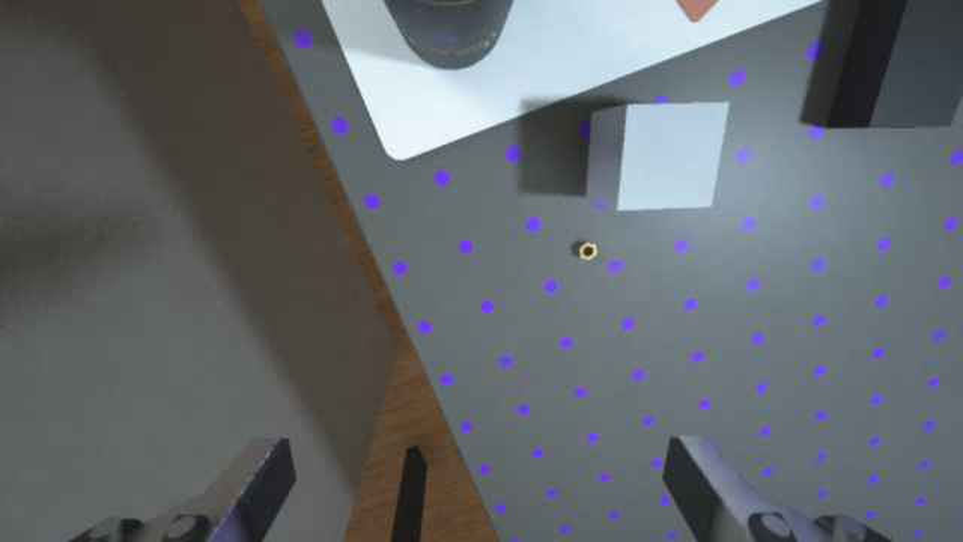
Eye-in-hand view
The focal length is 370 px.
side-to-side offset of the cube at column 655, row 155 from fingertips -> Just about 0.078 meters right.
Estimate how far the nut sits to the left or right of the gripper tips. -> That's 0.068 meters right.
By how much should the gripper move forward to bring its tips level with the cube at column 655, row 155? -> The cube at column 655, row 155: 0.091 meters.
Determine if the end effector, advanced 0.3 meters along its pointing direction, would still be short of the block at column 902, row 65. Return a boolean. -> false
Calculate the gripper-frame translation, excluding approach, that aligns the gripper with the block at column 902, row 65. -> That's 0.203 meters right and 0.120 meters up.
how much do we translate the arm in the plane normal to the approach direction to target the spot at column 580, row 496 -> Go 0.078 meters right and 0.177 meters down.
